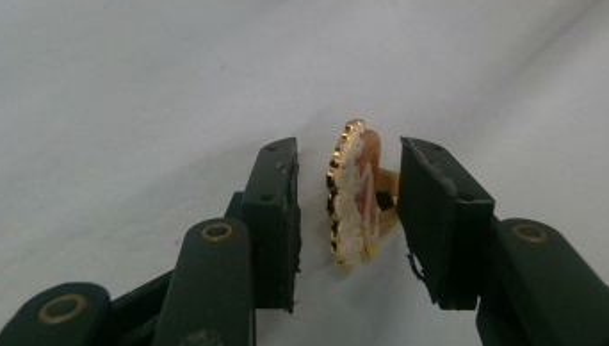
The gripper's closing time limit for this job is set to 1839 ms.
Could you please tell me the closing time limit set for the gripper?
1839 ms
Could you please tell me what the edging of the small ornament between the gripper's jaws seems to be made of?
It seems to be made of shiny, gold-coloured metal.
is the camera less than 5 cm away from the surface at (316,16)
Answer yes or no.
no
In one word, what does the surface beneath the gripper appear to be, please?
Cloth
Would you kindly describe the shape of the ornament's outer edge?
Scalloped, with small rounded bumps
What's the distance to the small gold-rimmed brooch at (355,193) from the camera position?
9.5 cm
